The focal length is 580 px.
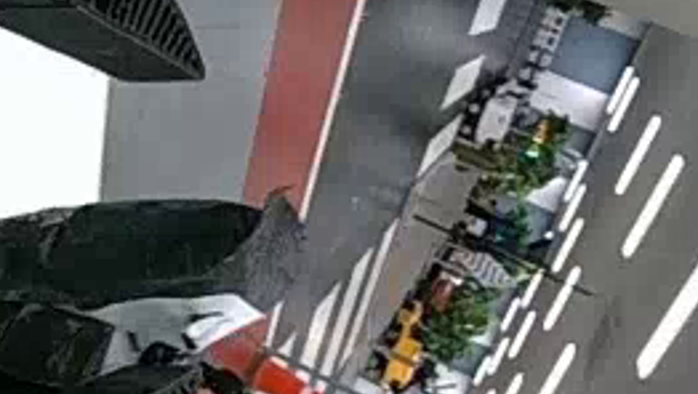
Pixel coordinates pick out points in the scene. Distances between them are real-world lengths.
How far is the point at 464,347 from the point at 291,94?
6.559m

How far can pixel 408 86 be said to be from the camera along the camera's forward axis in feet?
14.045

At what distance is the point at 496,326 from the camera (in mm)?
8597

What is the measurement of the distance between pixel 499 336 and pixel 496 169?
2709 millimetres

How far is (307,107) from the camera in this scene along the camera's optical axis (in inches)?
124.02

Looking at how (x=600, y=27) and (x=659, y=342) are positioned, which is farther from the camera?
(x=600, y=27)

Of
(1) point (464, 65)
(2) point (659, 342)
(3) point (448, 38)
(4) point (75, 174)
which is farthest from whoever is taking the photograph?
(1) point (464, 65)

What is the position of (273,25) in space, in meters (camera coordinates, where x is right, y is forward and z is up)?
(-0.286, 2.305, 0.665)

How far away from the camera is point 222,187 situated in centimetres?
248.1

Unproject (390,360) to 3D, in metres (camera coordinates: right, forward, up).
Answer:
(0.556, 7.506, -2.167)

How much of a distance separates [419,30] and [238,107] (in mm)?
2023

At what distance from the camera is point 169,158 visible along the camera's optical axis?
6.816 feet

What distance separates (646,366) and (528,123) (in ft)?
16.180

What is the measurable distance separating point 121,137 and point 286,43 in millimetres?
1402

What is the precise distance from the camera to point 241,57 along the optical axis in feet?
7.230

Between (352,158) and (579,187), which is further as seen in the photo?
(579,187)

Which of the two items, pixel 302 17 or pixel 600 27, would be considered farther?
pixel 600 27

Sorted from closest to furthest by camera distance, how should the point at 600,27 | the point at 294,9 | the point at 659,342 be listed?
the point at 294,9
the point at 659,342
the point at 600,27

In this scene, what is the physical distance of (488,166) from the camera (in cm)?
763.3

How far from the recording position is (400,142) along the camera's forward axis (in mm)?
4729

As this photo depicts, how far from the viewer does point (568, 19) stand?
26.074 ft

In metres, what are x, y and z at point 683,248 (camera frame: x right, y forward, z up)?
(2.562, 4.162, -0.395)

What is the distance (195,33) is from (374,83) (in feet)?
6.077
